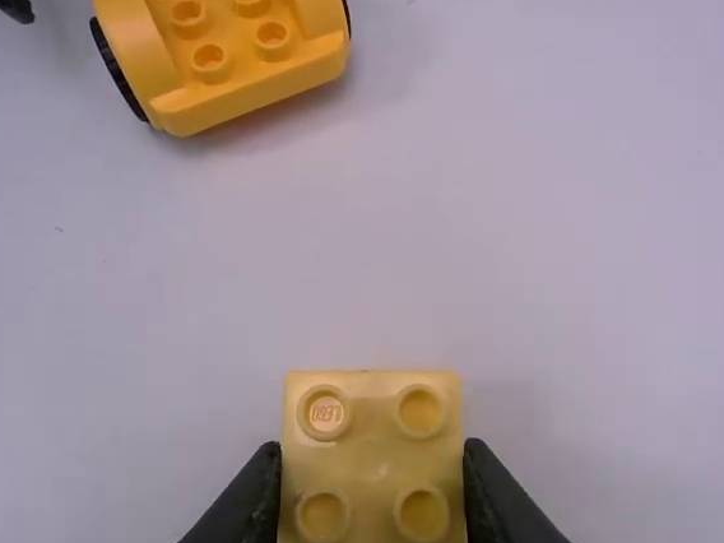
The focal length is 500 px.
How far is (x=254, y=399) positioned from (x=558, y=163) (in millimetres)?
100

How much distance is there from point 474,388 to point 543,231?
4.5cm

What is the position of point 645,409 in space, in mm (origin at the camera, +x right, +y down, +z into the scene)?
(64, 31, 110)

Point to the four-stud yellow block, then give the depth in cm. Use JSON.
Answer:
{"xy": [374, 468], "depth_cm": 8.5}

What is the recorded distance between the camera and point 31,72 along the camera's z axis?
6.02 inches

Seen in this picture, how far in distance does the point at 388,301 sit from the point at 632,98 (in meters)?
0.094

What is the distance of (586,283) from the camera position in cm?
12.2

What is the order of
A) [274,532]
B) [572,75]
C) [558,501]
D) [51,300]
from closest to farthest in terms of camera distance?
1. [274,532]
2. [558,501]
3. [51,300]
4. [572,75]

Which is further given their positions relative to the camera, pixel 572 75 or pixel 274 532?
pixel 572 75

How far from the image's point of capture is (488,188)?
0.133m

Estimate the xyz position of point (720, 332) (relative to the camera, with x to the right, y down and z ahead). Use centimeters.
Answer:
(8.6, 1.4, 11.6)

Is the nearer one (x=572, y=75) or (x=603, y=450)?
(x=603, y=450)

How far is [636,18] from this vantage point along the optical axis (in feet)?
0.509

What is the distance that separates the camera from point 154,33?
4.60 inches

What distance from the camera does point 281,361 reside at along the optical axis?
4.59 inches

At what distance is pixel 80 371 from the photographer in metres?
0.117

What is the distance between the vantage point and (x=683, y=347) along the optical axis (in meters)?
0.115
